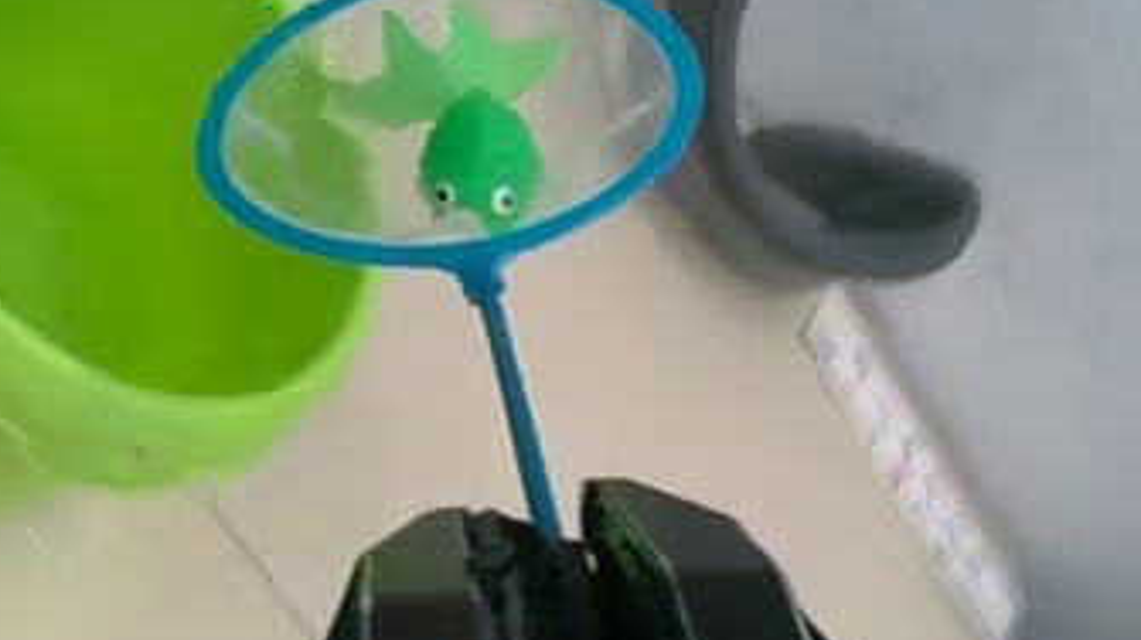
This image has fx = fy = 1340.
Question: Width across the green fish located at [478, 154], please.
Answer: approx. 17mm

Question: What distance is the green fish located at [478, 154] from the camera at?
Answer: approx. 191mm

